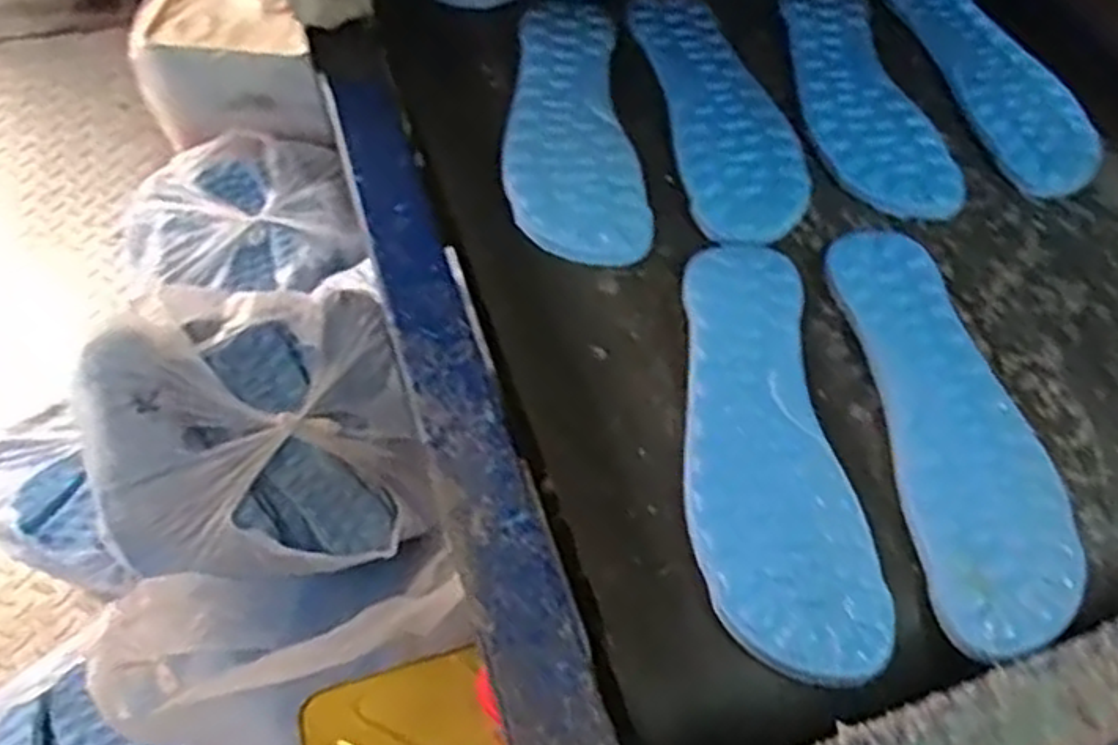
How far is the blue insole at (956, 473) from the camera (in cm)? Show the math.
Endpoints: (889, 230), (1025, 656)
Real span ≈ 23.4 cm
Apparent span = sqrt((1025 - 889)^2 + (656 - 230)^2) = 447 px
Focal length ≈ 910 px
Depth = focal length * real span / apparent span = 910 * 23.4 / 447 = 47.6 cm
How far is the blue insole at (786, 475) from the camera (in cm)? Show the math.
Endpoints: (699, 252), (826, 687)
Real span ≈ 23.0 cm
Apparent span = sqrt((826 - 699)^2 + (687 - 252)^2) = 453 px
Depth = focal length * real span / apparent span = 910 * 23.0 / 453 = 46.2 cm
